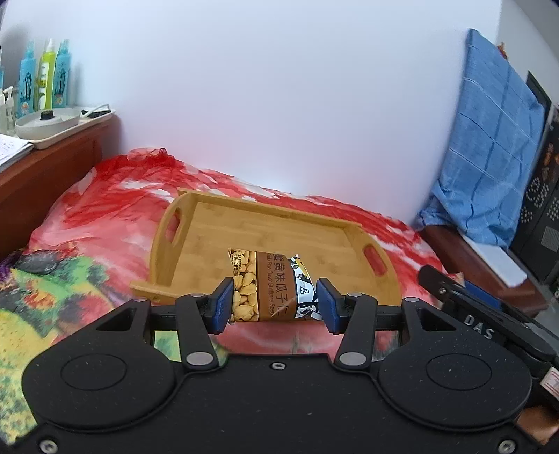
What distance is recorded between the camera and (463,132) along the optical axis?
0.578 m

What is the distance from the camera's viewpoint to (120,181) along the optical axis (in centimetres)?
48.8

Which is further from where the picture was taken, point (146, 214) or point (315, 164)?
point (315, 164)

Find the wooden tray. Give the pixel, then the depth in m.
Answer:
(273,231), 0.457 m

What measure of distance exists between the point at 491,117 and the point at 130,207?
0.966m

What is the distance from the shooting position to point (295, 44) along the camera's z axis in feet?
1.711

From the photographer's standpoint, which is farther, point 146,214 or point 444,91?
point 444,91

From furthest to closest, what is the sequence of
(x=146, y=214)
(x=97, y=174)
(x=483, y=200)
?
(x=483, y=200) → (x=97, y=174) → (x=146, y=214)

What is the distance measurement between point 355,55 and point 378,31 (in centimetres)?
10.1

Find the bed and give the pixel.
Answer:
[87, 224]

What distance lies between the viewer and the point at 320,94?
59.0 centimetres

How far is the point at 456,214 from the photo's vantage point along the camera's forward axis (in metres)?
0.640

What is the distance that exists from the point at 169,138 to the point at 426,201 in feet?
2.605

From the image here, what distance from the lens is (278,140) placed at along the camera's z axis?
2.129ft

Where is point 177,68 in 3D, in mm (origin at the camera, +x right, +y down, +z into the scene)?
(-249, -376, 532)

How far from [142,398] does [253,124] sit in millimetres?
646

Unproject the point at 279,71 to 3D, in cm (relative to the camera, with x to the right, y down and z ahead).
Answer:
(0.3, -35.9, 55.7)

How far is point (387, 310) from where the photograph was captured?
0.094m

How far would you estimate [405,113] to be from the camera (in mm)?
613
